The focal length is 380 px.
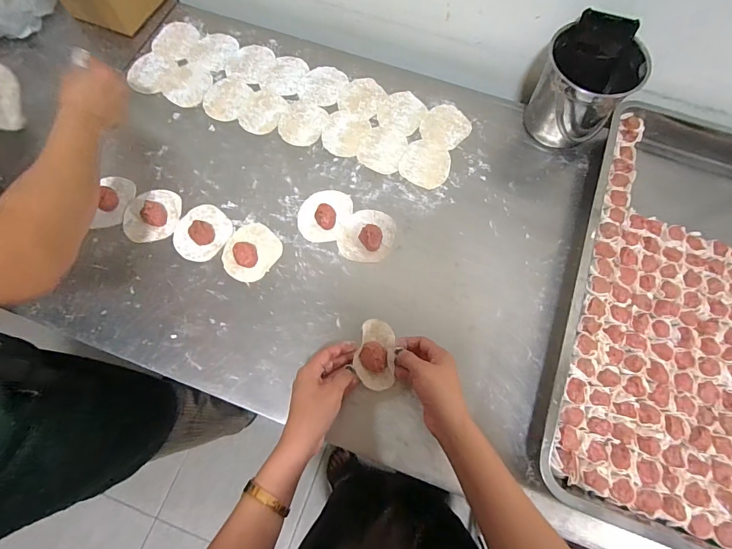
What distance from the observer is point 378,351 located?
1.619 feet

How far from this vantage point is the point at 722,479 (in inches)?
17.14

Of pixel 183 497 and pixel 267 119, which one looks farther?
pixel 183 497

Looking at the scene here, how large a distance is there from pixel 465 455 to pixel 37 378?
1.776 feet

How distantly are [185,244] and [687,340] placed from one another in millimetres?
695

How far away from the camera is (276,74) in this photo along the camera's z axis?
0.663m

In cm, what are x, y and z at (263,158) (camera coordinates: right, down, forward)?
(-16.4, -18.8, 61.8)

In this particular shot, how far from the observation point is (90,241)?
554 mm

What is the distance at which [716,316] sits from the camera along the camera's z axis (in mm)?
494

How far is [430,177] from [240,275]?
1.063 ft

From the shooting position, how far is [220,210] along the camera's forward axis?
580mm

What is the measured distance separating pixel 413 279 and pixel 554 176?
29.2 cm

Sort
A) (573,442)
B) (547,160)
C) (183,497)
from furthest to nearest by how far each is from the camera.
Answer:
1. (183,497)
2. (547,160)
3. (573,442)

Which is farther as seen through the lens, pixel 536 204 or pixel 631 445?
pixel 536 204

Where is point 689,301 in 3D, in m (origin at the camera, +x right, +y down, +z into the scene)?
(0.436, 0.036, 0.503)

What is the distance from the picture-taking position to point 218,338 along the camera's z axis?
0.525 metres

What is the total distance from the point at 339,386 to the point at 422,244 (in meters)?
0.241

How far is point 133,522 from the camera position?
1191 mm

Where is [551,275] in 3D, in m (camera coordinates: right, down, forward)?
(0.271, 0.002, 0.550)

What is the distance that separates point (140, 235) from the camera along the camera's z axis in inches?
22.35

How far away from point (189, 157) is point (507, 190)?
507 mm

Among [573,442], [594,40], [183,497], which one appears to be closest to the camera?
[573,442]

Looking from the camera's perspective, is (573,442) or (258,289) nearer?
(573,442)
